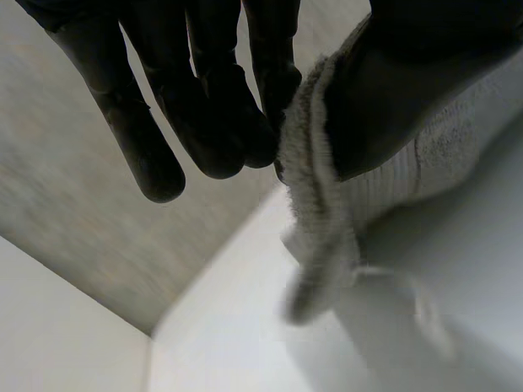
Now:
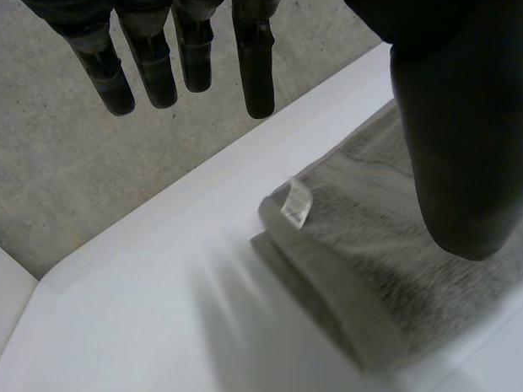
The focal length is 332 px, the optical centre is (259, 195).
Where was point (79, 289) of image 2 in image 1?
[192, 337]
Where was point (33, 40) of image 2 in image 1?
[106, 134]
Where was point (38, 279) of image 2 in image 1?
[149, 335]
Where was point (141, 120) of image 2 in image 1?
[204, 175]
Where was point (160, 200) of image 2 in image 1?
[237, 241]
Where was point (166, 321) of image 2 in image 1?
[285, 349]
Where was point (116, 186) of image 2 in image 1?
[196, 238]
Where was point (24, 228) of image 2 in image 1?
[130, 292]
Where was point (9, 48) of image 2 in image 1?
[91, 146]
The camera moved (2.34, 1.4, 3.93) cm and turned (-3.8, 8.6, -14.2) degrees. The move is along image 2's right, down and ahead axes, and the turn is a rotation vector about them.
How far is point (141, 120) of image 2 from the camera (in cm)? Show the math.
Same point in image 1: (204, 175)
Lens distortion: small
With the camera's turn undone = (204, 175) rotated by (3.8, -8.6, 14.2) degrees = (161, 132)
Disparity in x = 161 - 141 = 20 px
Pixels from centre = 161 - 259 = -98 px
Depth = (focal length * move right - pixels from centre * move ahead) / disparity = (332 * 2.34 - (-98) * 3.93) / 20 = (776.88 - (-385.14)) / 20 = 1162.02 / 20 = 58.1 cm
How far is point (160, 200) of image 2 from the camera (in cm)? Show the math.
Same point in image 1: (237, 241)
Lens distortion: small
With the camera's turn undone = (237, 241) rotated by (3.8, -8.6, 14.2) degrees = (179, 207)
Disparity in x = 179 - 160 = 19 px
Pixels from centre = 179 - 259 = -80 px
Depth = (focal length * move right - pixels from centre * move ahead) / disparity = (332 * 2.34 - (-80) * 3.93) / 19 = (776.88 - (-314.4)) / 19 = 1091.28 / 19 = 57.4 cm
